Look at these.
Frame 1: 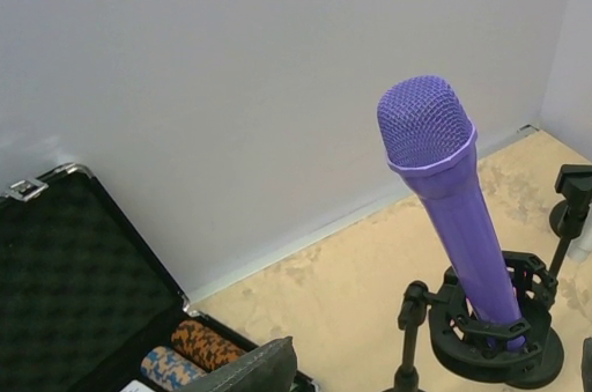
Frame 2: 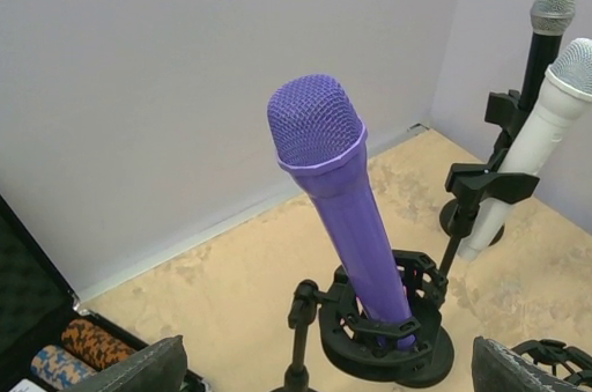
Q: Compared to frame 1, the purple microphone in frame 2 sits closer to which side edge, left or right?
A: left
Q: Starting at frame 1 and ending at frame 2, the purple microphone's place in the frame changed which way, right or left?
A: left
